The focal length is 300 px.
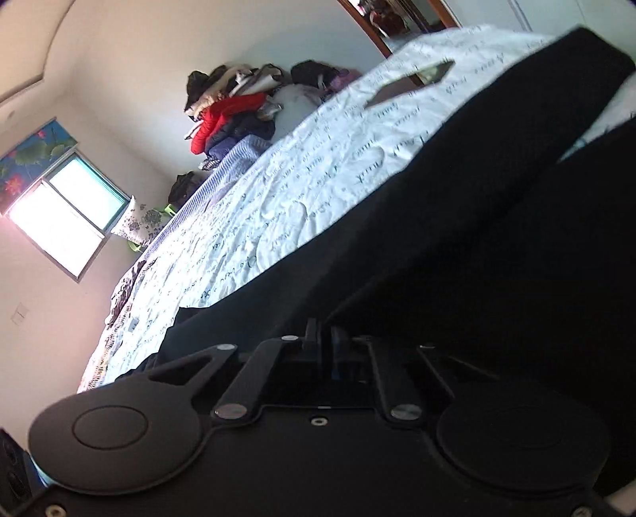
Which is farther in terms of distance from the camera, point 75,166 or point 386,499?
point 75,166

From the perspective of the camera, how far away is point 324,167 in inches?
14.39

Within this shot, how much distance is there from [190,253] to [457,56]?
0.655 meters

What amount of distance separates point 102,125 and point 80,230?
1.399m

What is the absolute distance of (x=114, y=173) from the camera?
2519 mm

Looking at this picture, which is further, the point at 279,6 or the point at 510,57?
the point at 279,6

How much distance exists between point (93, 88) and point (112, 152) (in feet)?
2.836

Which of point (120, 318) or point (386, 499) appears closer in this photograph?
point (386, 499)

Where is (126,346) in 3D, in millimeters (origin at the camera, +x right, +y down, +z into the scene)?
(-484, 222, 598)

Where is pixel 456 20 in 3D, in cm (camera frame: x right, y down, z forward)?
(67.2, -116.6, 98.8)

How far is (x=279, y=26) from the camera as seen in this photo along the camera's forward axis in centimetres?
190.3

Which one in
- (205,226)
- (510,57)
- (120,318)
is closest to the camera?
(510,57)

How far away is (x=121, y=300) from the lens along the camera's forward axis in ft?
4.199

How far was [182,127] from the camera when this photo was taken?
256.7cm

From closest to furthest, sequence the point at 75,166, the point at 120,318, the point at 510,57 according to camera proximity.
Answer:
the point at 510,57
the point at 120,318
the point at 75,166

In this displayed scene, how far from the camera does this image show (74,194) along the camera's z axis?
2100 millimetres

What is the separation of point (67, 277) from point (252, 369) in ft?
9.024

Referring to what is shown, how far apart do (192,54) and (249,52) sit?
552 millimetres

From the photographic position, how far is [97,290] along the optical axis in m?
2.005

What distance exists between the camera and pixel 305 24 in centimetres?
188.3

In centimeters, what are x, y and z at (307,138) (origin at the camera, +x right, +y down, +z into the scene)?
(-2.6, -22.7, 53.5)

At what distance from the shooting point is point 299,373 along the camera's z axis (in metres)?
0.087

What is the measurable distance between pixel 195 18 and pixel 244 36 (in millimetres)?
526
